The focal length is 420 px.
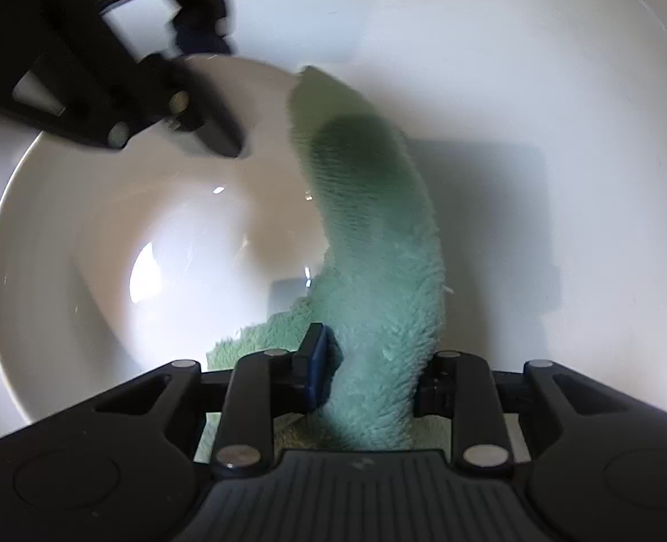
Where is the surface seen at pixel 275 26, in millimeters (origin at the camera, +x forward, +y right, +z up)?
(267, -44, 173)

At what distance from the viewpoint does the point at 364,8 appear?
27.3 cm

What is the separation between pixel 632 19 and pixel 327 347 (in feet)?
1.423

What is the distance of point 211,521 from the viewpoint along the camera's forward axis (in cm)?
4.7

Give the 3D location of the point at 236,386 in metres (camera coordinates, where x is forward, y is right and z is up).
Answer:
(0.084, -0.020, -0.024)

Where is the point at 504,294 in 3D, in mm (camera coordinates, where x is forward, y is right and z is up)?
(240, 102, -15)

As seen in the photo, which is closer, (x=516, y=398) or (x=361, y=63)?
(x=516, y=398)

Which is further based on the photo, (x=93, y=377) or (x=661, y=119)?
(x=661, y=119)

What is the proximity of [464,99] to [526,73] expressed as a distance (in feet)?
0.207

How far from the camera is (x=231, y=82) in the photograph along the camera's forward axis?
177mm

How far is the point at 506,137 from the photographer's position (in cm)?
25.9

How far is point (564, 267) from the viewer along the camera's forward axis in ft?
0.802

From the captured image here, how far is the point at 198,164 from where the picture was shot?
203 mm

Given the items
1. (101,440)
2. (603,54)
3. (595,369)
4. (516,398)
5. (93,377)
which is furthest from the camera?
(603,54)

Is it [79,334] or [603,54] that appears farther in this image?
[603,54]

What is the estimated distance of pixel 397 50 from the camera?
0.877 ft

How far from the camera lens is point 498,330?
0.236m

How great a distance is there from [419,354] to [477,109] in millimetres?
220

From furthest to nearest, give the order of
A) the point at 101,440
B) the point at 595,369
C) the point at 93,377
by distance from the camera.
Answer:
the point at 595,369
the point at 93,377
the point at 101,440

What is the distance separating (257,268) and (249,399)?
137mm

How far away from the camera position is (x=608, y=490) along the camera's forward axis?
0.044m

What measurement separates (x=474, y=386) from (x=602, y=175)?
256mm

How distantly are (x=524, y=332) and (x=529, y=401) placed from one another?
0.171 meters
